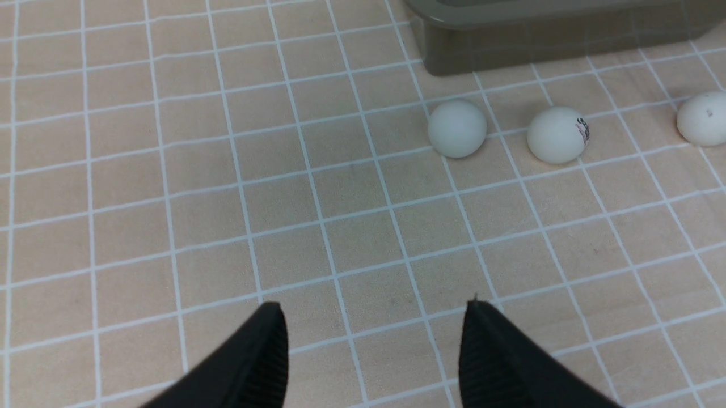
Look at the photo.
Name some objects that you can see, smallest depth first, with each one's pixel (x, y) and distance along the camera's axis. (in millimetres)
white ball: [456, 128], 335 mm
white ball: [557, 135], 336 mm
gray plastic bin: [452, 37], 337 mm

